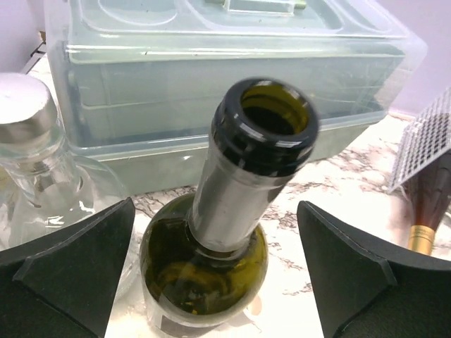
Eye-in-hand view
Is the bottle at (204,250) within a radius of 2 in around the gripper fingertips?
yes
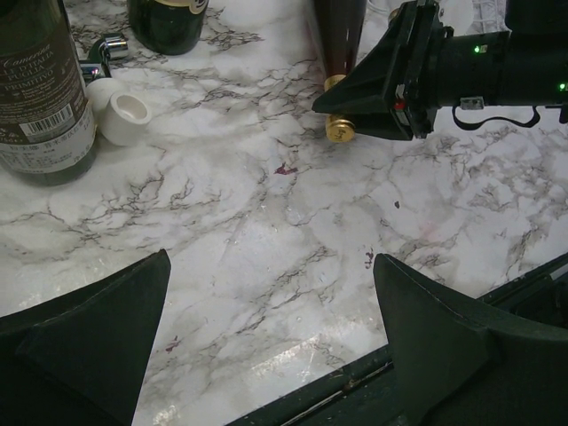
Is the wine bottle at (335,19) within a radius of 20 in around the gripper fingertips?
yes
